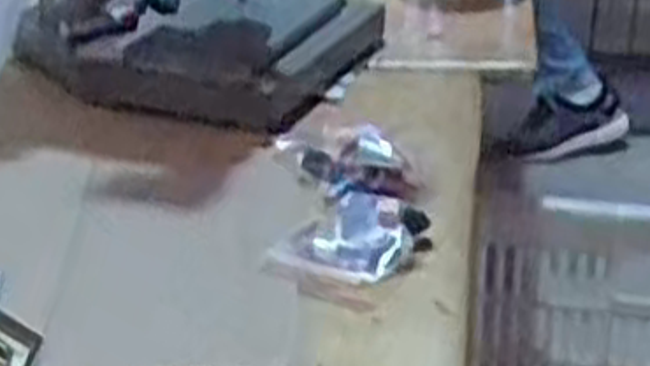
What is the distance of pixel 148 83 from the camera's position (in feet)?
2.552

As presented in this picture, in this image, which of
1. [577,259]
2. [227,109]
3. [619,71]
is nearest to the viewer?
[227,109]

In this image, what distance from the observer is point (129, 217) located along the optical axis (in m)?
0.644

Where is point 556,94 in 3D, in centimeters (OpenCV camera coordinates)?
(42.8, -16.4, 239.9)

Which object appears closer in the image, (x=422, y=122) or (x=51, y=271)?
(x=51, y=271)

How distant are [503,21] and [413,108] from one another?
0.594 ft

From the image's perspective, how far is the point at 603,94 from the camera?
7.975ft

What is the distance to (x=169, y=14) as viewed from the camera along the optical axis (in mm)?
842

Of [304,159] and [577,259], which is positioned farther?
[577,259]

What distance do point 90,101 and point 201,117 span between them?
3.24 inches

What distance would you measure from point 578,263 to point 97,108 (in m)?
0.346

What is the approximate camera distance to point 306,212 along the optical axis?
64.8cm

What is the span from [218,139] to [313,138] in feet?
0.189

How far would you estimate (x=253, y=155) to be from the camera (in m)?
0.722

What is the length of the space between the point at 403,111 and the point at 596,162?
1.879m

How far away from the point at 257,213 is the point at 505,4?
0.371 meters

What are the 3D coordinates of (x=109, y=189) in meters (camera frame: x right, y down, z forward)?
(-0.111, 0.003, 0.669)

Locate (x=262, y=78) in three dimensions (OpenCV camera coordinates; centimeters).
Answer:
(-3.6, -6.0, 74.5)

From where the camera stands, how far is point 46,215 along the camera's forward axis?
0.645 metres

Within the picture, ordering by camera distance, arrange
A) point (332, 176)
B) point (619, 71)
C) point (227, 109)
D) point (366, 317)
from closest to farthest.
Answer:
point (366, 317), point (332, 176), point (227, 109), point (619, 71)

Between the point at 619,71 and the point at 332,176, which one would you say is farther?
the point at 619,71

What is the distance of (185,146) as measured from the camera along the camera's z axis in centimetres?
73.4

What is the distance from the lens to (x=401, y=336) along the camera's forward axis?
554 mm
